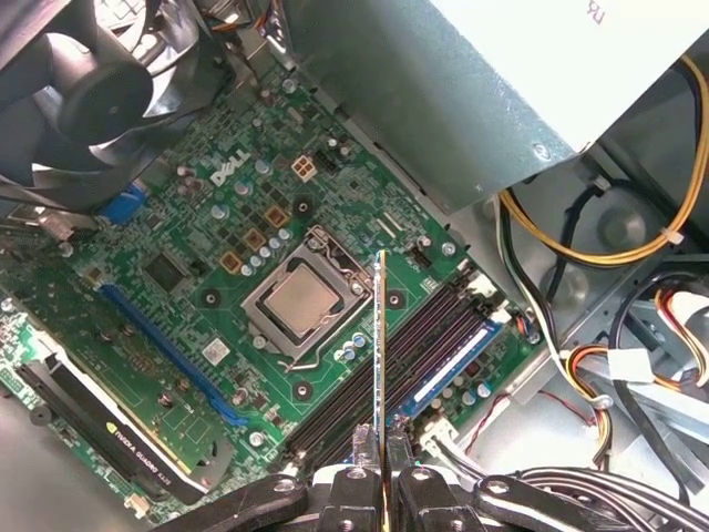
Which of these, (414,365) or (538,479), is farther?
(414,365)

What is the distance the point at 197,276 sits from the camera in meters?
0.25

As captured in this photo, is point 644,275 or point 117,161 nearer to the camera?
point 117,161

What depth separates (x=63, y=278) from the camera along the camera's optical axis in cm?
21.9

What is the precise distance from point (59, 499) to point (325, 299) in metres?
0.18

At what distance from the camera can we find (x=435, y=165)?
21.3 centimetres

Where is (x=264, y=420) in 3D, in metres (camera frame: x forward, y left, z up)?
(0.257, 0.052, -0.087)

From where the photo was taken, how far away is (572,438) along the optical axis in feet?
0.91

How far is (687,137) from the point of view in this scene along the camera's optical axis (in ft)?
0.69

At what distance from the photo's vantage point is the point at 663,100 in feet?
0.68

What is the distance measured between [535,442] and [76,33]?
1.002ft

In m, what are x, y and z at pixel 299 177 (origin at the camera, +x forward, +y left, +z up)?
(0.255, 0.031, 0.055)

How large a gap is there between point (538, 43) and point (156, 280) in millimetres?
223

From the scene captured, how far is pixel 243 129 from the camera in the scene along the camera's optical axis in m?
0.26

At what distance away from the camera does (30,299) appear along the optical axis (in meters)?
0.19

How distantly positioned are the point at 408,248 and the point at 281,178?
8.4cm

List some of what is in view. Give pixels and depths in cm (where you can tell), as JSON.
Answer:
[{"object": "silver processor", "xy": [301, 302], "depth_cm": 25.1}, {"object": "ram", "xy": [380, 333]}, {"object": "graphics card", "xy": [100, 421], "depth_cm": 18.4}, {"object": "fan", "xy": [78, 78], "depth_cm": 13.8}]

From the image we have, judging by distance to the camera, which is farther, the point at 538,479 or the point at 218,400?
the point at 218,400
